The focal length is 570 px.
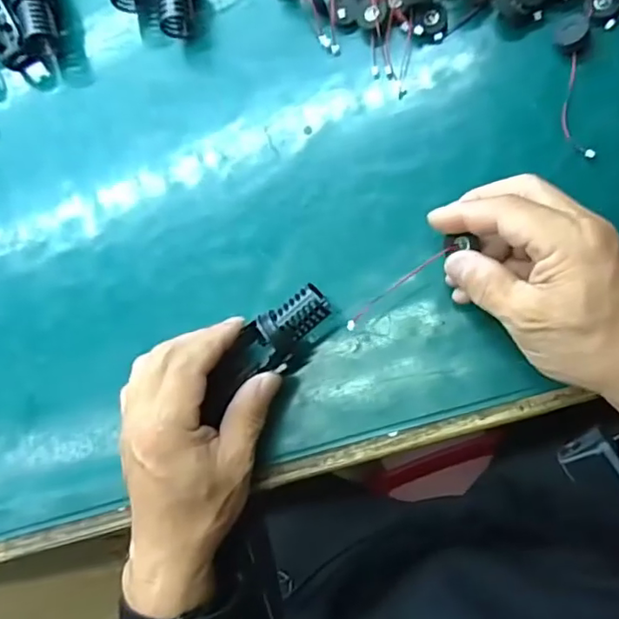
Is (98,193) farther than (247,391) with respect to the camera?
Yes

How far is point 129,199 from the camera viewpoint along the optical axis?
16.31 inches

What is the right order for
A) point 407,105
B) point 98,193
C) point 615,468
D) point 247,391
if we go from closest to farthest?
point 615,468 < point 247,391 < point 407,105 < point 98,193

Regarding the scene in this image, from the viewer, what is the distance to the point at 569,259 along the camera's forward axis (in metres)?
0.262

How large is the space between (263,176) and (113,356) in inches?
6.34

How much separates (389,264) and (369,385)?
0.081 m

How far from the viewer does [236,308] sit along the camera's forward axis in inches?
15.11

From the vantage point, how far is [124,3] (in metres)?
0.420

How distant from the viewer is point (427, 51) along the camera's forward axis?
0.380 m

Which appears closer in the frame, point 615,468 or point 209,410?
point 615,468

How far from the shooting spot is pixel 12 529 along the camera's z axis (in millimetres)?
386

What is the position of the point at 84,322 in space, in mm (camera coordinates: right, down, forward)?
(-155, 11, 409)

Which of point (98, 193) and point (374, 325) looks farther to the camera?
point (98, 193)

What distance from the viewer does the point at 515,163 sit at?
0.356 meters

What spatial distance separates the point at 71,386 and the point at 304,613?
12.18 inches

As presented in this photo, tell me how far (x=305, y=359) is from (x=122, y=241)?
156 millimetres

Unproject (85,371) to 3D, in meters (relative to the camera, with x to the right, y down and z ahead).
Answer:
(-0.153, 0.044, 0.403)

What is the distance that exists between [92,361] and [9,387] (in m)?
0.060

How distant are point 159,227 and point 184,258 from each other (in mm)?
30

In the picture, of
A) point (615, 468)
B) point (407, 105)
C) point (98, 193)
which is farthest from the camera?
point (98, 193)

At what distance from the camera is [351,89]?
38.8 centimetres

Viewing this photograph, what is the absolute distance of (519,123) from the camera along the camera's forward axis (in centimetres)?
35.8

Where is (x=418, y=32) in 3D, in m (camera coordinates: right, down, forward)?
(0.073, -0.180, 0.376)
